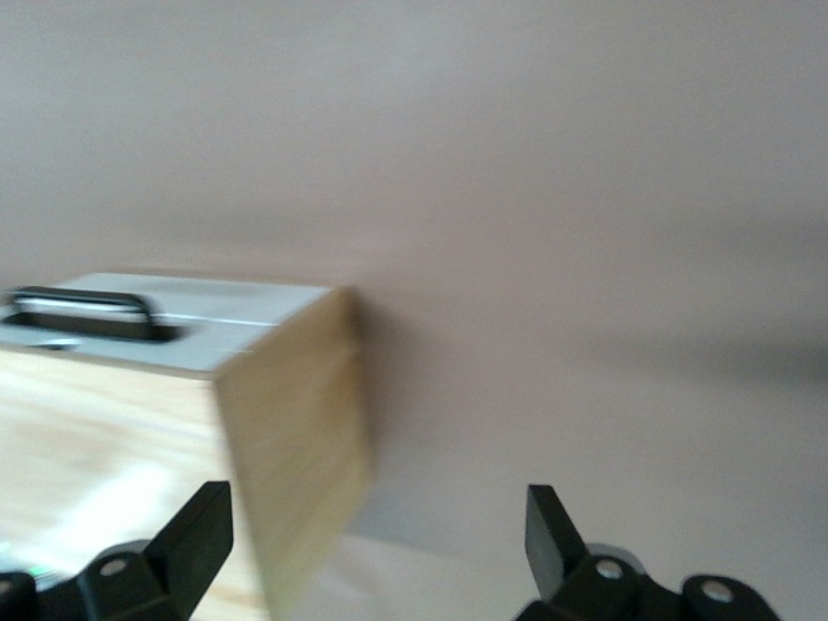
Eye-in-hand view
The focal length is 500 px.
Your fingertips get to the handle at pixel [84, 311] if you move the hand 26.8 cm left, 3.1 cm up and 26.4 cm forward.
